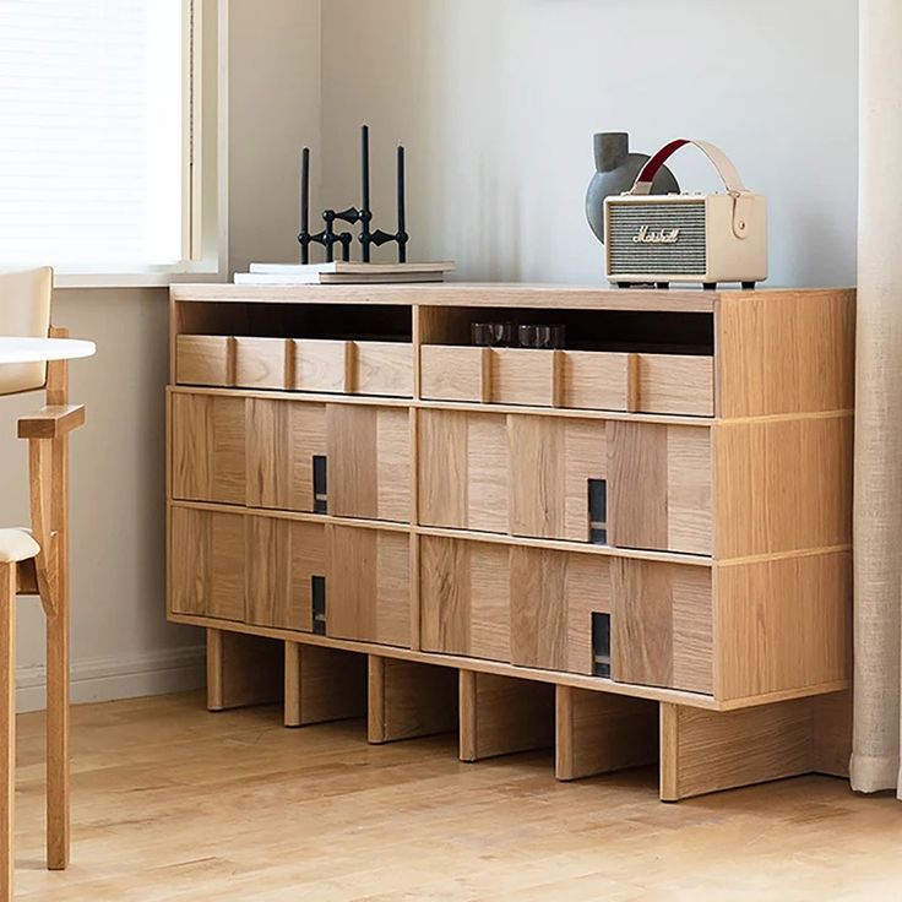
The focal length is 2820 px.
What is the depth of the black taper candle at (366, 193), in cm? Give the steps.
Edge pixels: (367, 125), (364, 262)
Physical size: about 27.9 cm
Size in pixels = sqrt((367 - 364)^2 + (262 - 125)^2) = 137 px
Depth = focal length * physical size / size in pixels = 2820 * 27.9 / 137 = 574.3 cm
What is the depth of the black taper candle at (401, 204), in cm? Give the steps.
Edge pixels: (402, 145), (401, 263)
Physical size: about 23.9 cm
Size in pixels = sqrt((402 - 401)^2 + (263 - 145)^2) = 118 px
Depth = focal length * physical size / size in pixels = 2820 * 23.9 / 118 = 571.2 cm
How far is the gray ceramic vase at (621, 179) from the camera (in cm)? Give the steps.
Edge pixels: (587, 223), (670, 169)
Physical size: about 17.7 cm
Size in pixels = sqrt((670 - 587)^2 + (223 - 169)^2) = 99 px
Depth = focal length * physical size / size in pixels = 2820 * 17.7 / 99 = 504.2 cm
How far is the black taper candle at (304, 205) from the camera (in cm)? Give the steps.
Edge pixels: (304, 147), (304, 264)
Physical size: about 24.2 cm
Size in pixels = 264 - 147 = 117 px
Depth = focal length * physical size / size in pixels = 2820 * 24.2 / 117 = 583.3 cm
